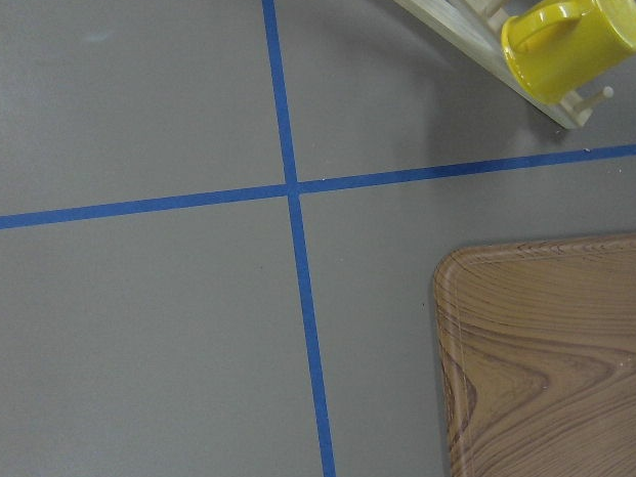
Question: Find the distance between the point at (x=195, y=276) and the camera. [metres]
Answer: 0.381

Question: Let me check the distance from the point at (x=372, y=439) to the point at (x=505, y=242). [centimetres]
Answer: 20.0

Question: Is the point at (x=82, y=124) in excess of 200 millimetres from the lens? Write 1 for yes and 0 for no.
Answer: 1

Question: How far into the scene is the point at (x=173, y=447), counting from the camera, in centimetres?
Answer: 37.4

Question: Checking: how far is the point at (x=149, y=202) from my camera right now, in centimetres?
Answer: 38.0

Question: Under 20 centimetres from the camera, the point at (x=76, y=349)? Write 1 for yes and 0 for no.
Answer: 0

